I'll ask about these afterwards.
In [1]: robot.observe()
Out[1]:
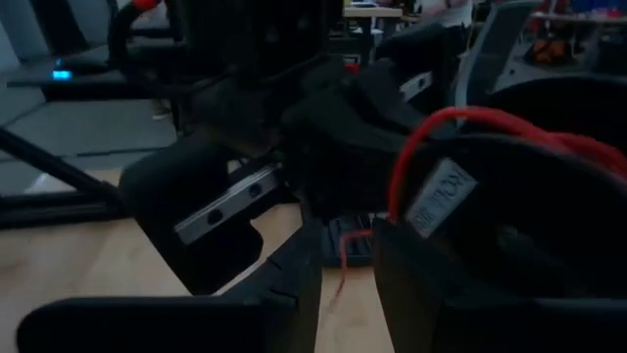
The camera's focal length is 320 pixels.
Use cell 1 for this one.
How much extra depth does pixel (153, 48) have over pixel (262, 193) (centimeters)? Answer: 64.2 cm
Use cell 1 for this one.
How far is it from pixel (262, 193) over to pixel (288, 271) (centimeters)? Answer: 7.6 cm
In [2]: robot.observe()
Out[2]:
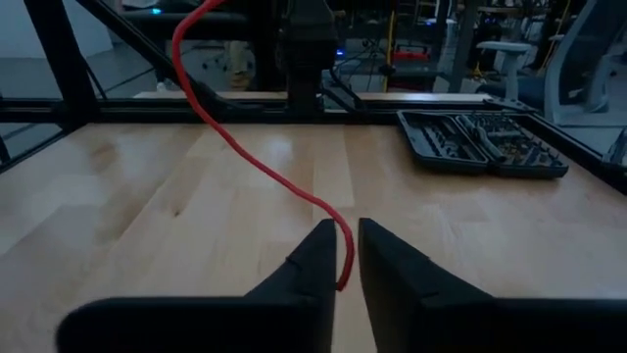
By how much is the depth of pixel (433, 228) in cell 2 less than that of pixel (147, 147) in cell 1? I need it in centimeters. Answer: 214.4 cm
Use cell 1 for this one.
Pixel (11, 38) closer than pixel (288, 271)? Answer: no
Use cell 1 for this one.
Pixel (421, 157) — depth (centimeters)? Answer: 11.2 cm
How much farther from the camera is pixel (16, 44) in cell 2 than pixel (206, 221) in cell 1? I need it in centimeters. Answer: 361.5 cm
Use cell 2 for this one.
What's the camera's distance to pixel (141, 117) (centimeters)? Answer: 51.3 cm
